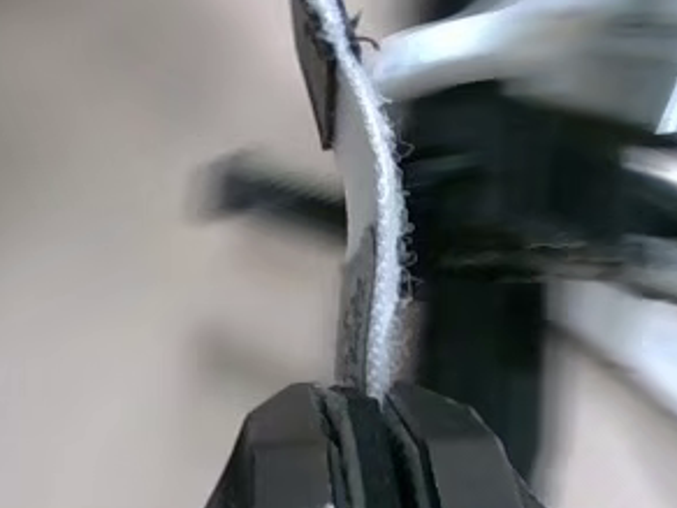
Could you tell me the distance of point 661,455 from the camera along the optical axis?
379 mm

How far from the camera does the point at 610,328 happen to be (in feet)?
1.145

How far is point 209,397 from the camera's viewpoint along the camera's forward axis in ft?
0.662

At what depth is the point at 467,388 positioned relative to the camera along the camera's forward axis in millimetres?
170

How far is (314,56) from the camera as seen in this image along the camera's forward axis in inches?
4.67

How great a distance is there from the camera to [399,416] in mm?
81

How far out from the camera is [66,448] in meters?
0.169
